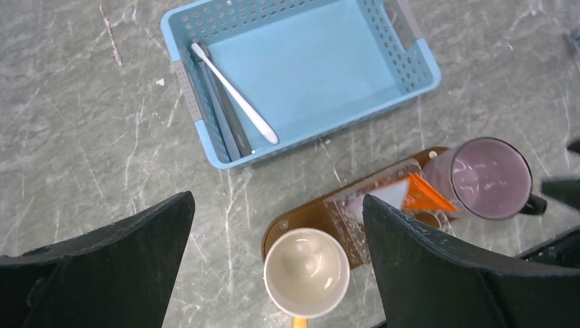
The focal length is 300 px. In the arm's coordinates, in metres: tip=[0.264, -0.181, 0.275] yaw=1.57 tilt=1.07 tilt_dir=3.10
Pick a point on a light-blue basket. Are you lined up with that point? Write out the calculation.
Light-blue basket: at (317, 63)
Spot straight below the gripper: (272, 212)
Gap right in the picture: about 0.063 m
Gap up in the picture: about 0.221 m
Picture right, in the arm's axes = (cos(yaw), sin(yaw)) = (cos(1.57), sin(1.57)) = (0.001, 1.000)
Picture up, in the arm's axes = (-sin(yaw), cos(yaw)) = (-1.000, 0.001)
Move = gap right * picture right + gap up * picture up = 0.063 * (0.001, 1.000) + 0.221 * (-1.000, 0.001) = (-0.221, 0.063) m
New position = tip + move = (0.264, -0.181) + (-0.221, 0.063) = (0.043, -0.118) m
Length of the move = sqrt((-0.221)^2 + 0.063^2) = 0.230 m
Lined up (within 0.02 m)? 0.230 >= 0.02, so no
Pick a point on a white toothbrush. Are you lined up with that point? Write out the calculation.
White toothbrush: at (265, 129)
Spot straight below the gripper: (272, 212)
Gap right in the picture: about -0.012 m
Gap up in the picture: about 0.115 m
Picture right, in the arm's axes = (cos(yaw), sin(yaw)) = (cos(1.57), sin(1.57)) = (0.001, 1.000)
Picture up, in the arm's axes = (-sin(yaw), cos(yaw)) = (-1.000, 0.001)
Move = gap right * picture right + gap up * picture up = -0.012 * (0.001, 1.000) + 0.115 * (-1.000, 0.001) = (-0.115, -0.012) m
New position = tip + move = (0.264, -0.181) + (-0.115, -0.012) = (0.149, -0.193) m
Length of the move = sqrt((-0.115)^2 + (-0.012)^2) = 0.116 m
Lined up (within 0.02 m)? 0.116 >= 0.02, so no
